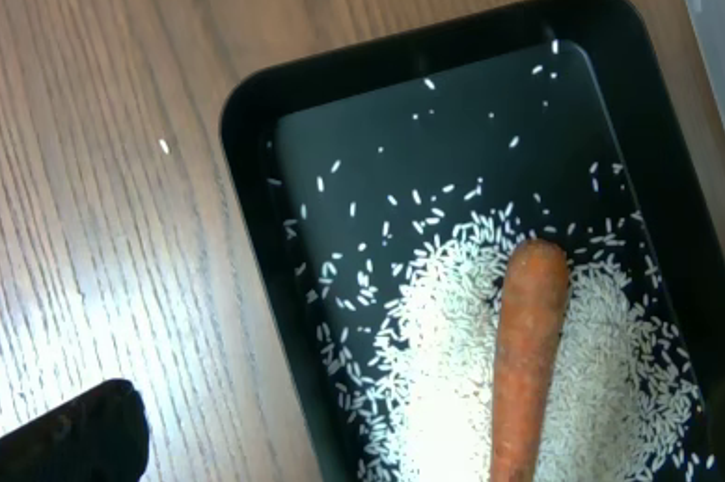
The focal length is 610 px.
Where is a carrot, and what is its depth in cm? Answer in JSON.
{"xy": [537, 268], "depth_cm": 25.9}
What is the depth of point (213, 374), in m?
0.266
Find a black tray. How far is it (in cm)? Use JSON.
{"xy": [334, 105], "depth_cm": 28.1}
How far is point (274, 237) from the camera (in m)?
0.269
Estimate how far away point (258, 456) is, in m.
0.265
